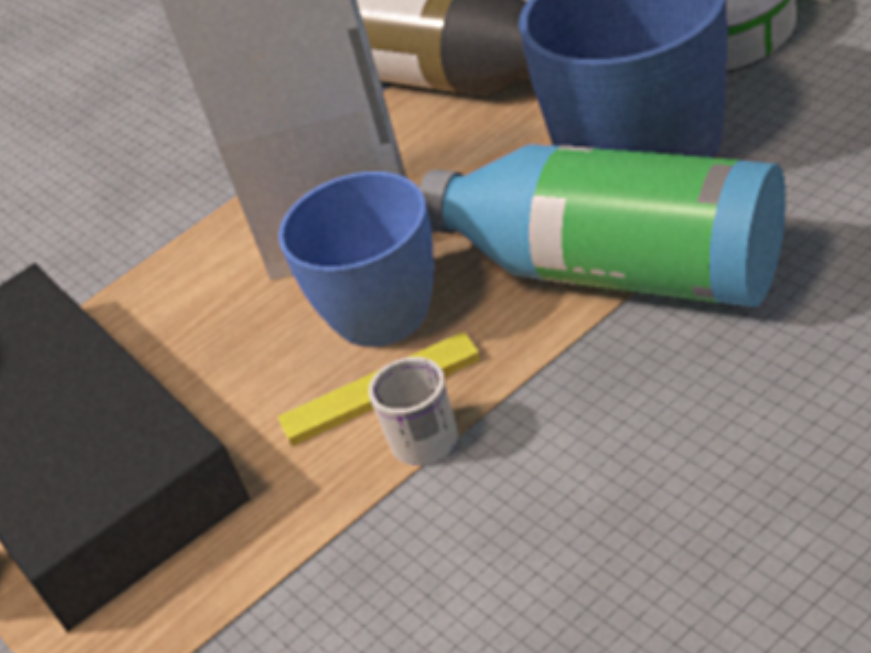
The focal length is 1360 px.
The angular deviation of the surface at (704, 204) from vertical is 62°.
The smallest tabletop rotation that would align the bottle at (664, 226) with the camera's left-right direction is 25°.
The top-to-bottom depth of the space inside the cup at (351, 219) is 2.2 inches.
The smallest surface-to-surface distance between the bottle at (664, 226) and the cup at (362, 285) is 0.2 inches.
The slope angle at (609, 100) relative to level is 87°.
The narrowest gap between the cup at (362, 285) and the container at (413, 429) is 1.6 inches.
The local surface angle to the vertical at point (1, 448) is 90°.
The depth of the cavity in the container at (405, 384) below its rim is 1.2 inches.
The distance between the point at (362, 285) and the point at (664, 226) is 5.2 inches.
